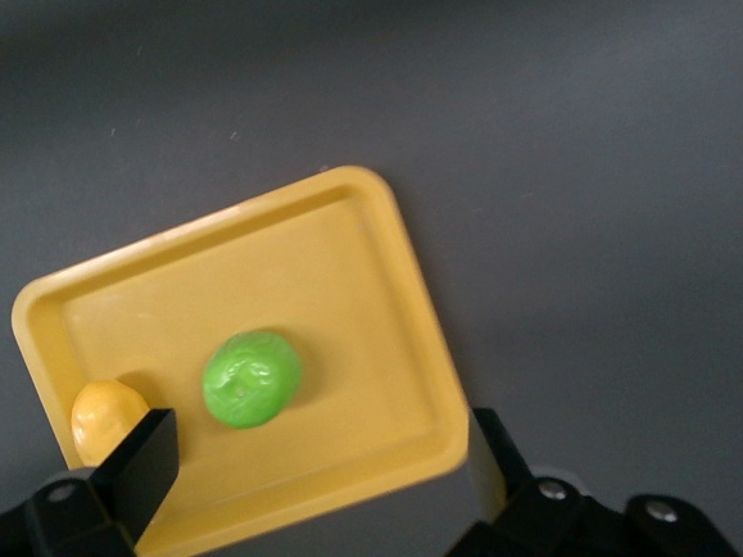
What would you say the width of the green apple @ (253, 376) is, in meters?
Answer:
approx. 0.078 meters
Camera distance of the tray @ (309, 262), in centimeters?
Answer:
approx. 42.9 centimeters
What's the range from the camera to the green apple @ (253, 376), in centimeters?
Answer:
approx. 37.3 centimeters
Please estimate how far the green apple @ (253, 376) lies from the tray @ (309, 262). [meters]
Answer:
approx. 0.108 meters
